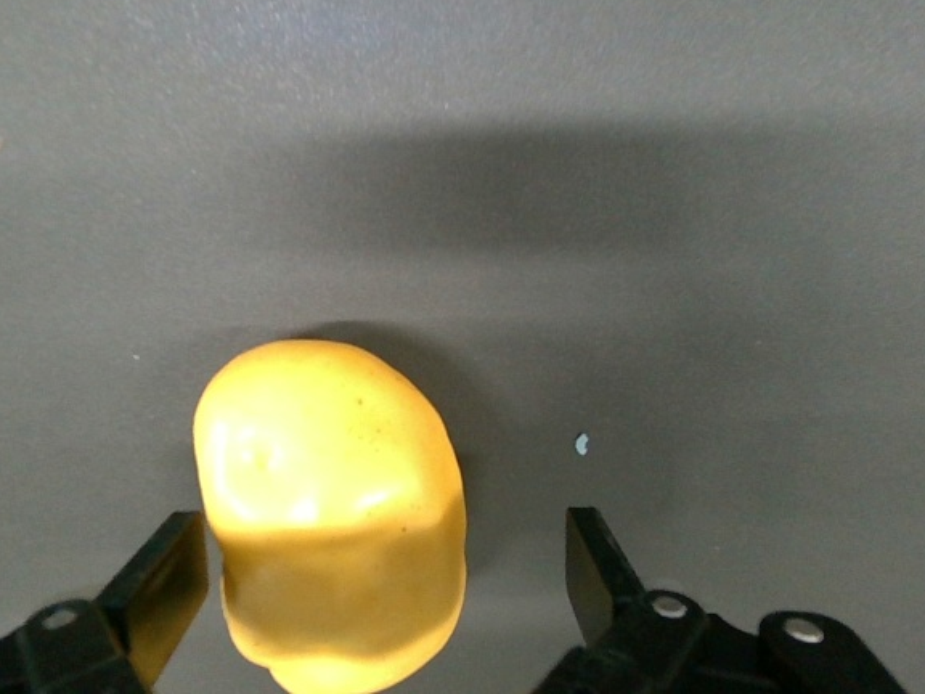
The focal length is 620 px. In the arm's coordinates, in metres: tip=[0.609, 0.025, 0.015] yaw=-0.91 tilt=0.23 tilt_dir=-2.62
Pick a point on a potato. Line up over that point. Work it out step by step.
Potato: pixel (333, 508)
Spot straight below the gripper: (388, 550)
Offset right in the picture: about -0.007 m
Offset up in the picture: about 0.031 m
Picture right, in the arm's axes = (cos(yaw), sin(yaw)) = (cos(-0.91), sin(-0.91)) = (0.614, -0.790)
Picture up, in the arm's axes = (-sin(yaw), cos(yaw)) = (0.790, 0.614)
Move = offset right * picture right + offset up * picture up = -0.007 * (0.614, -0.790) + 0.031 * (0.790, 0.614) = (0.020, 0.025) m
Goal = tip + move = (0.609, 0.025) + (0.020, 0.025) = (0.629, 0.050) m
Distance to move = sqrt(0.020^2 + 0.025^2) = 0.032 m
Lined up to begin with (within 0.02 m)? 0.032 >= 0.02, so no
